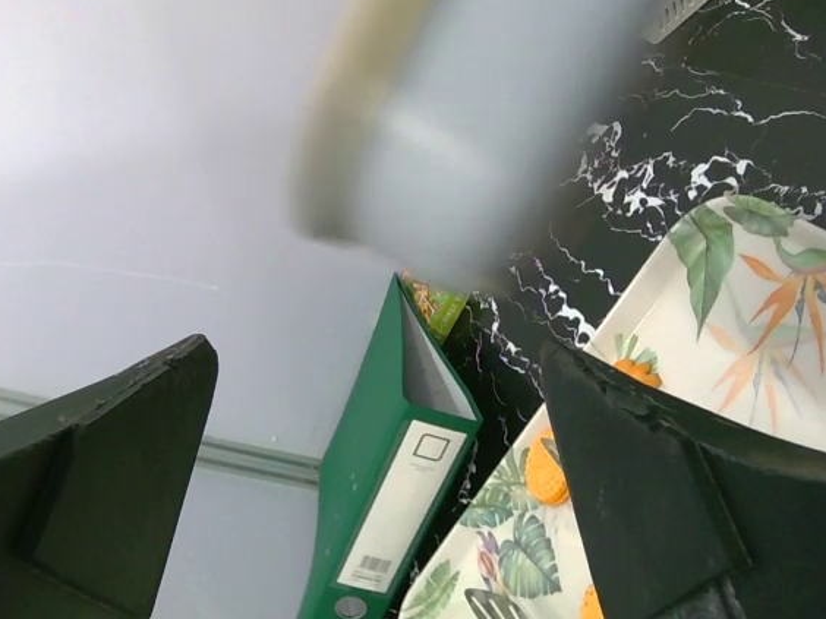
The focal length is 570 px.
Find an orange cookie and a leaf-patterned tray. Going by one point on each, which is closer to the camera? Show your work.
Orange cookie: pixel (545, 476), depth ≈ 37.9 cm
Leaf-patterned tray: pixel (743, 296), depth ≈ 30.3 cm
Compare the depths: 30.3 < 37.9
Answer: leaf-patterned tray
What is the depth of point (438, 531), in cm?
50.7
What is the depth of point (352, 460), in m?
0.579
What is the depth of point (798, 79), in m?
0.318
